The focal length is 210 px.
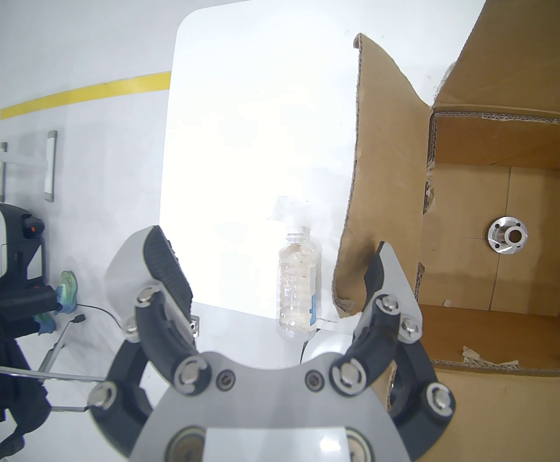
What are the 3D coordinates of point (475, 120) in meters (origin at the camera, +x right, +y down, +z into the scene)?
(0.190, -0.106, 0.180)

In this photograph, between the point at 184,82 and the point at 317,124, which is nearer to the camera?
the point at 317,124

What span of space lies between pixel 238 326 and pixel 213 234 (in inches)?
31.53

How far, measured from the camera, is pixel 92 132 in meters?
1.226

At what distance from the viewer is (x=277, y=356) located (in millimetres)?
1007

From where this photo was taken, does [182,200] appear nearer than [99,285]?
Yes

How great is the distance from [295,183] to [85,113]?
64.84 inches

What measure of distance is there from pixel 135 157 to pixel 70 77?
85.5 centimetres

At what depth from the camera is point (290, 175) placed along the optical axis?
367mm

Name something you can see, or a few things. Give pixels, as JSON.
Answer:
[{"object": "clear plastic water bottle", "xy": [299, 289]}]

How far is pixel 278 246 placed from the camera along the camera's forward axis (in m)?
0.378

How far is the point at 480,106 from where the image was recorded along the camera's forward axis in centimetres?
16.6

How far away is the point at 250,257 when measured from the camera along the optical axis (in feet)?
1.281

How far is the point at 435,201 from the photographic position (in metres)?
0.315

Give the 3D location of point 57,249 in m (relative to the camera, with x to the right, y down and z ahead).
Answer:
(-1.473, 0.104, 1.339)

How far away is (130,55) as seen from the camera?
1.144m

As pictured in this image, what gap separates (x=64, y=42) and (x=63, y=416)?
2.751 metres
